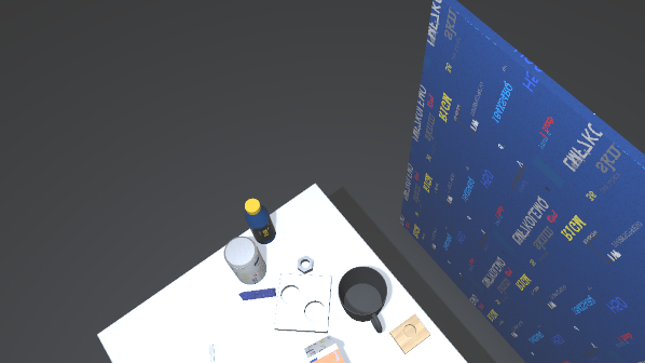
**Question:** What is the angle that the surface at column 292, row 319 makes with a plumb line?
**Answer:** 90 degrees

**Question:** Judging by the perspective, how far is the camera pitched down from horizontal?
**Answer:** 62 degrees

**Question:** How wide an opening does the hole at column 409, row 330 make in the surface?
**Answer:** 0.026 m

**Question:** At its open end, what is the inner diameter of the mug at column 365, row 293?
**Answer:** 0.093 m

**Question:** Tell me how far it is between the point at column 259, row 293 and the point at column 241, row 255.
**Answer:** 0.102 m

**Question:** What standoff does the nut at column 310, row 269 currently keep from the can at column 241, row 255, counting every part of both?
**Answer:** 0.067 m

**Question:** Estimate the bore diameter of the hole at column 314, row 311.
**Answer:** 0.044 m

